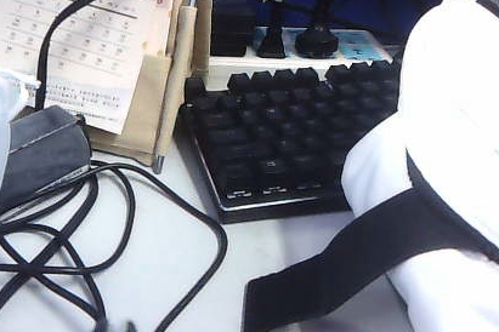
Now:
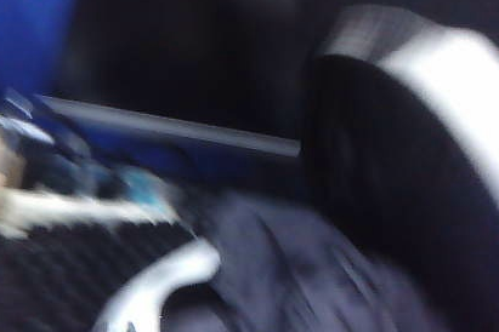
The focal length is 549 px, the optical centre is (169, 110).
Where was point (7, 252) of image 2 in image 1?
[210, 99]
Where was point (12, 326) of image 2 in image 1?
[233, 162]
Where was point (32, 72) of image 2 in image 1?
out of view
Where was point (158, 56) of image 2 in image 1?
out of view
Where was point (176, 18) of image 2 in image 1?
out of view
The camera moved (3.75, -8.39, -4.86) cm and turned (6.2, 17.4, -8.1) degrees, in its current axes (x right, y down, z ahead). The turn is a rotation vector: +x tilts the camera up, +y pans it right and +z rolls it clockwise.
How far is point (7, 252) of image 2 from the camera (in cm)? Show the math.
Match in image 1: (210, 99)
Lens distortion: small
Corrected for the turn = (210, 99) rotated by (-6.2, -17.4, 8.1) degrees = (38, 153)
Disparity in y = 153 - 252 = -99 px
Pixels from centre = 153 - 110 = 43 px
Depth = (focal length * move down - pixels from centre * move ahead) / disparity = (549 * (-8.39) - 43 * (-4.86)) / (-99) = (-4606.11 - (-208.98)) / (-99) = -4397.13 / (-99) = 44.4 cm
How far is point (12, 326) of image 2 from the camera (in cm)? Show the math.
Match in image 1: (233, 162)
Lens distortion: small
Corrected for the turn = (233, 162) rotated by (-6.2, -17.4, 8.1) degrees = (52, 221)
Disparity in y = 221 - 326 = -105 px
Pixels from centre = 221 - 110 = 111 px
Depth = (focal length * move down - pixels from centre * move ahead) / disparity = (549 * (-8.39) - 111 * (-4.86)) / (-105) = (-4606.11 - (-539.46)) / (-105) = -4066.65 / (-105) = 38.7 cm
